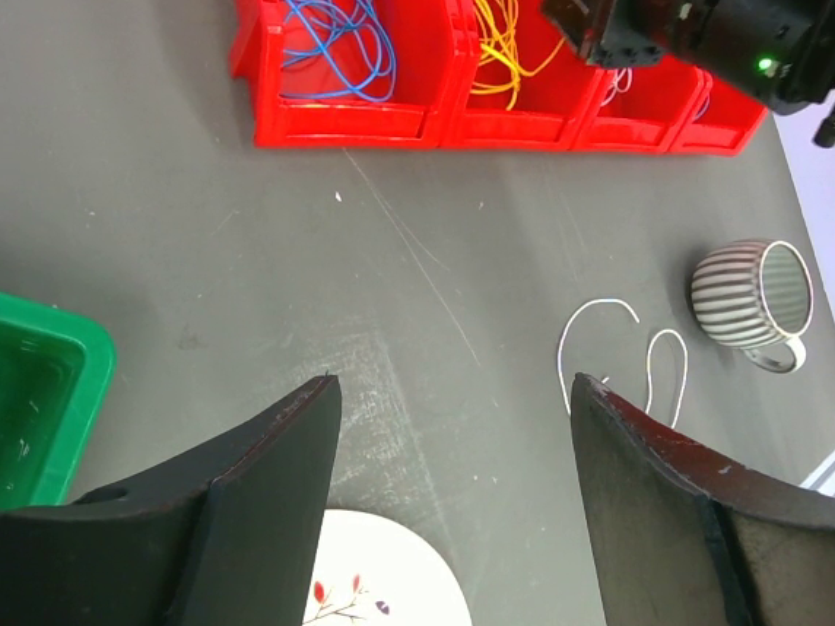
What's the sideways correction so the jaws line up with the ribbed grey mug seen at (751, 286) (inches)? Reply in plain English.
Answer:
Taken left-right from the claw, the ribbed grey mug seen at (751, 286) is located 10.1 in right.
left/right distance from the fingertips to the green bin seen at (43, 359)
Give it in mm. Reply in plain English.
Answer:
The off-center distance of the green bin seen at (43, 359) from the gripper centerline is 187 mm left.
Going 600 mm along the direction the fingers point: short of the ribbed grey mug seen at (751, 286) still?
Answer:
no
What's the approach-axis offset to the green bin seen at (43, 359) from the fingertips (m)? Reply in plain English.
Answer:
Counting only the direction the gripper points, the green bin seen at (43, 359) is ahead of the jaw tips by 0.067 m.
